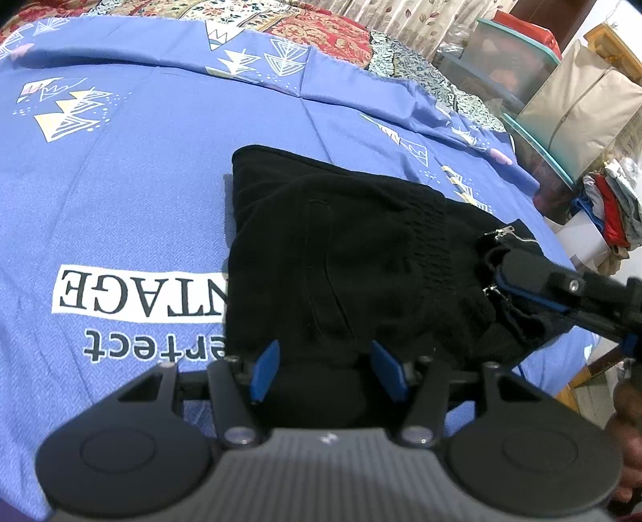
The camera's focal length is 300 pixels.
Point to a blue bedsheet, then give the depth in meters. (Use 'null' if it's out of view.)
(120,193), 0.174m

